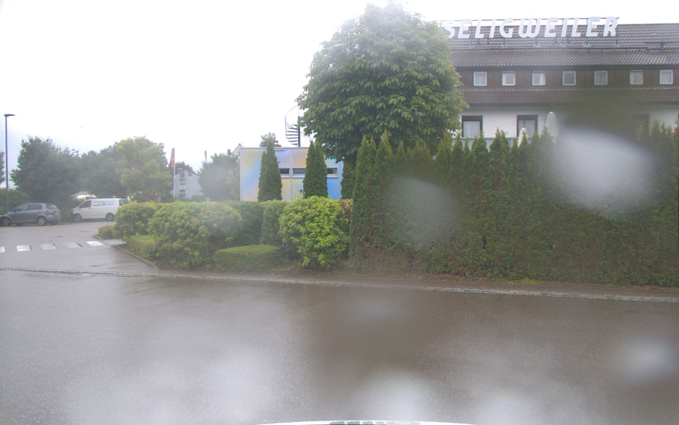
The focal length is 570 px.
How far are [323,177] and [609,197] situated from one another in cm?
1610

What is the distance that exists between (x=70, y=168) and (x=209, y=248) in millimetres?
39750

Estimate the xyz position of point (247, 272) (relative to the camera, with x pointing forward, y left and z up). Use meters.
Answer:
(13.94, 2.38, -1.48)

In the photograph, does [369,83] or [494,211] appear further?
[369,83]

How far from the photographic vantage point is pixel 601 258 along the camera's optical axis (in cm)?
1120

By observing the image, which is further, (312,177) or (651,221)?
(312,177)

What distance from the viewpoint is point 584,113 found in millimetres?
33009

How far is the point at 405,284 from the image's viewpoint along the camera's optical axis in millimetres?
11628

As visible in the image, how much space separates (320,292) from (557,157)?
19.4 ft

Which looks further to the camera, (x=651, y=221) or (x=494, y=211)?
(x=494, y=211)

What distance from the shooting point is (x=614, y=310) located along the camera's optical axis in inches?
435

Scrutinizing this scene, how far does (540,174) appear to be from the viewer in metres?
11.7

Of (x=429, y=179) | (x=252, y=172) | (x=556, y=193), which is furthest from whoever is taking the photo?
(x=252, y=172)

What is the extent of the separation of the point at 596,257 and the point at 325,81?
1033cm

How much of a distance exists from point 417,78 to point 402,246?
602cm

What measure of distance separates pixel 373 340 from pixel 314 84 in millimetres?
8699

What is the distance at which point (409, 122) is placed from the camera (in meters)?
16.6

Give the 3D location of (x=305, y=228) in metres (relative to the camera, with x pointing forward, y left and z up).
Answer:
(13.32, 0.93, -0.43)

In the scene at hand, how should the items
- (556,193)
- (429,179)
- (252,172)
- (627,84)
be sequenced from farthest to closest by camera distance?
(627,84)
(252,172)
(429,179)
(556,193)

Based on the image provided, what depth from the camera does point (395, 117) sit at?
16.4 m

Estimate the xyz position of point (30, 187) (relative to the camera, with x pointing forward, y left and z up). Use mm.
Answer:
(48011, 26470, 1697)

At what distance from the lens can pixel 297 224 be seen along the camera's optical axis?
13.4 metres

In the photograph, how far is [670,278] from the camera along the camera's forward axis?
10775 millimetres
